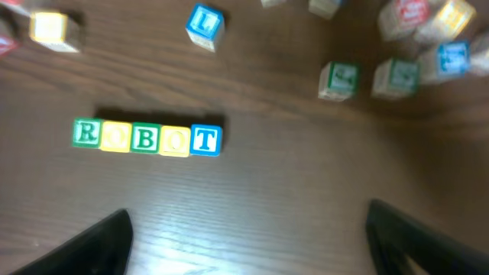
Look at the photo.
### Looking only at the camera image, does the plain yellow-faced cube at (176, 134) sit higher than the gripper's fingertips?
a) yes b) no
a) yes

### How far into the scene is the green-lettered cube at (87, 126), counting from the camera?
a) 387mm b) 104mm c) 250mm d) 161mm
c) 250mm

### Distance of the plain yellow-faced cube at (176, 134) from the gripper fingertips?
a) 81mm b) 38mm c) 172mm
c) 172mm

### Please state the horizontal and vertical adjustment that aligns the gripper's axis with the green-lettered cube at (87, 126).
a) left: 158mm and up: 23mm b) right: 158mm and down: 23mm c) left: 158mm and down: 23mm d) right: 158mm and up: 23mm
c) left: 158mm and down: 23mm

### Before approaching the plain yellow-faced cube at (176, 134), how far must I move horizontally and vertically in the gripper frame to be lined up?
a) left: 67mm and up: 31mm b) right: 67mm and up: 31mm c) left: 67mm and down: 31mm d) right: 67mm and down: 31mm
c) left: 67mm and down: 31mm

